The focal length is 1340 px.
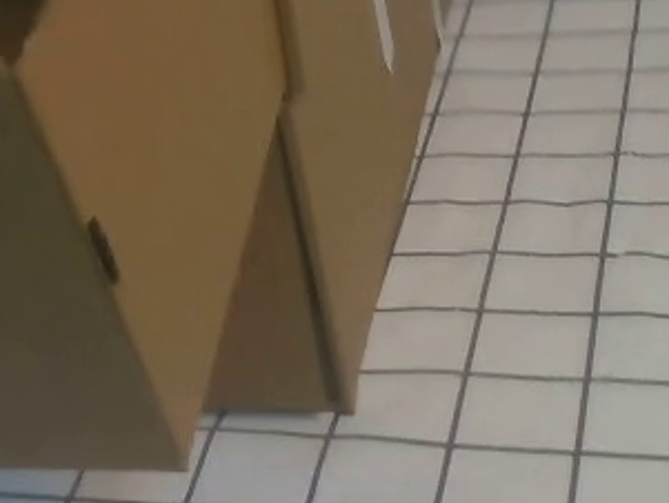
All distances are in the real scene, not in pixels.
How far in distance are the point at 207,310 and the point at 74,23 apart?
0.104 meters

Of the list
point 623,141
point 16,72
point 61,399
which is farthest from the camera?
point 623,141

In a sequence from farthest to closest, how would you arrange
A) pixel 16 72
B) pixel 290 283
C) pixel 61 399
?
1. pixel 290 283
2. pixel 61 399
3. pixel 16 72

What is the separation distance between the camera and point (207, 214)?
14.06 inches

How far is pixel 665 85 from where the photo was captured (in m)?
0.683

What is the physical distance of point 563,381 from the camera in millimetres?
525

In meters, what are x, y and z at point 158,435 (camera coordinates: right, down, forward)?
(-0.043, 0.045, 0.328)

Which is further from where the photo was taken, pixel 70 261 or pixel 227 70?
pixel 227 70

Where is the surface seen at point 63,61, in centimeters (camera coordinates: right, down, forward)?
(-5.4, -3.8, 26.9)

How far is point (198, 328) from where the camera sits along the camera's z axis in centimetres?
34.9

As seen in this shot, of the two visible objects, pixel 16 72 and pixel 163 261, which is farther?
pixel 163 261

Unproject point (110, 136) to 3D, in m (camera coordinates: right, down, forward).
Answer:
(-0.048, -0.025, 0.292)

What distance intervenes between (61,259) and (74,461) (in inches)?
2.99

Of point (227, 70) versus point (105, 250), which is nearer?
point (105, 250)

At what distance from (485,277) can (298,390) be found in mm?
109

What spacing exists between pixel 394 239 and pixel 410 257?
0.017 meters

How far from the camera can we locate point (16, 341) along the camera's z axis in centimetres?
30.9

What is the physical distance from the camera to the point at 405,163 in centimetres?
64.7

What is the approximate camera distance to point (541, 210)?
0.617 meters

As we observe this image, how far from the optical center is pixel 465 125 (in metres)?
0.685

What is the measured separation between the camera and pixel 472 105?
700mm

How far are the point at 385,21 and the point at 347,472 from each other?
20.1cm

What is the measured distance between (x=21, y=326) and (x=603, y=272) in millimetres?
328
